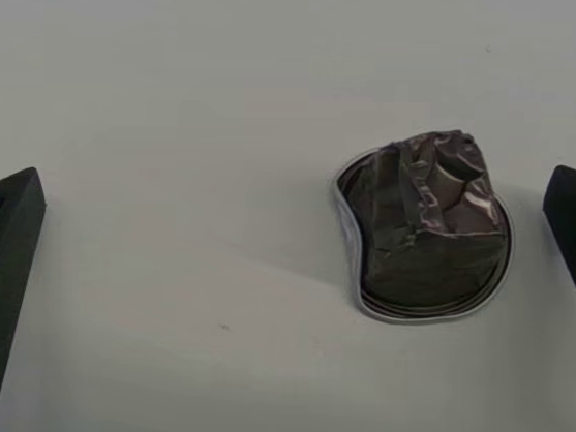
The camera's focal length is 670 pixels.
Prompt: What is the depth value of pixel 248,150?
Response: About 14.2 centimetres.

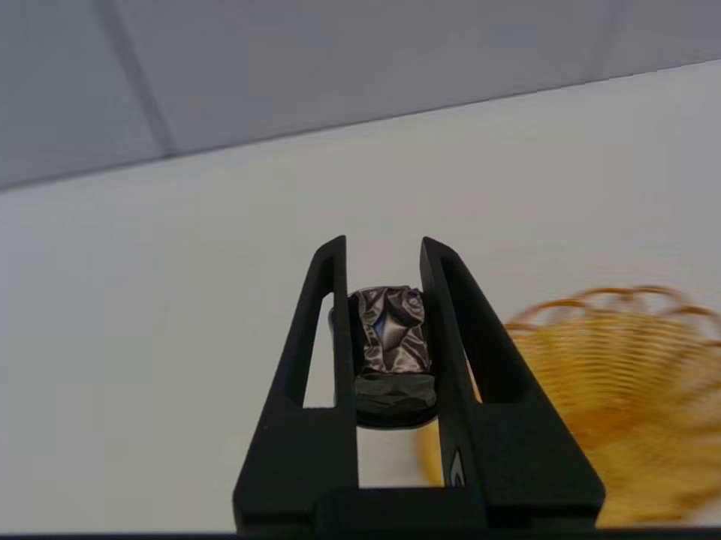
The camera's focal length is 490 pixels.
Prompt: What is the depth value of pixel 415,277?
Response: About 35.6 centimetres.

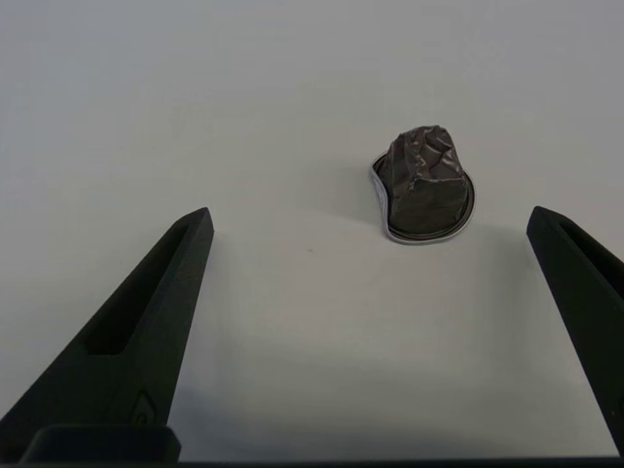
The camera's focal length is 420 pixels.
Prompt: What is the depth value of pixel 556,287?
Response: About 10.2 centimetres.

